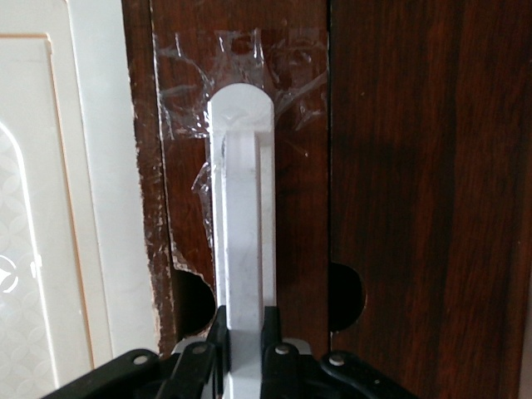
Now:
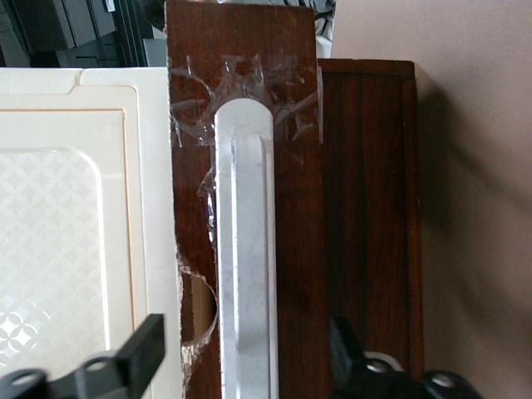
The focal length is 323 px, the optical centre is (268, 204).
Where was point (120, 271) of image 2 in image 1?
[67, 295]
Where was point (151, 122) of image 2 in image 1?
[98, 59]
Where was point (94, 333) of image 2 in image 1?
[37, 380]
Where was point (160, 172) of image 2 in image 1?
[118, 145]
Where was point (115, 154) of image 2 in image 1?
[42, 114]
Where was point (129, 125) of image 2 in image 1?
[60, 63]
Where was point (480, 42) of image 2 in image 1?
out of view
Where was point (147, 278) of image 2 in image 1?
[109, 306]
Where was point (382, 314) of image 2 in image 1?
[461, 362]
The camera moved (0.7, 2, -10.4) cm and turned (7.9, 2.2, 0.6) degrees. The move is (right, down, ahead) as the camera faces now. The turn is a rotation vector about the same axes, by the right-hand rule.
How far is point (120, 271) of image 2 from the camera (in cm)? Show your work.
In image 1: (67, 295)
Lens distortion: small
Without the rotation = (67, 295) rotated by (-7.9, -2.2, -0.6) degrees = (40, 351)
Shift in x = 40 − 120 = -80 px
Pixels from centre = 40 − 268 = -228 px
Depth = (focal length × move right − pixels from centre × move ahead) ÷ shift = (323 × 0.7 − (-228) × (-10.4)) ÷ (-80) = (226.1 − 2371.2) ÷ (-80) = -2145.1 ÷ (-80) = 26.8 cm
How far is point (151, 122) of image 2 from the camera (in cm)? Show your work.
In image 1: (98, 59)
Lens distortion: small
Without the rotation = (98, 59) rotated by (-7.9, -2.2, -0.6) degrees = (90, 109)
Shift in x = 90 − 151 = -61 px
Pixels from centre = 90 − 268 = -178 px
Depth = (focal length × move right − pixels from centre × move ahead) ÷ shift = (323 × 0.7 − (-178) × (-10.4)) ÷ (-61) = (226.1 − 1851.2) ÷ (-61) = -1625.1 ÷ (-61) = 26.6 cm
